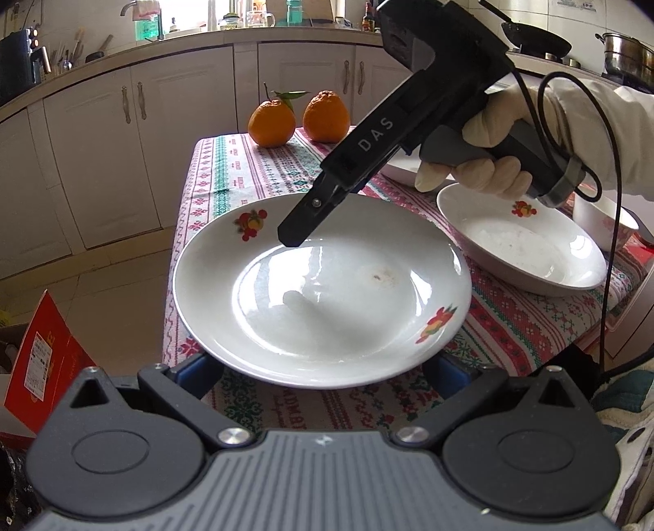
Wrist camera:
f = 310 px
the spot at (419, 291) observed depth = 18.6 cm
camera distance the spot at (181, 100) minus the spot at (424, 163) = 66.4 cm
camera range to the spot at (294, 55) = 89.5 cm
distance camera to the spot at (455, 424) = 6.4 cm
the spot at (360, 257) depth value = 21.8 cm
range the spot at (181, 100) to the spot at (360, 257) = 101.5 cm
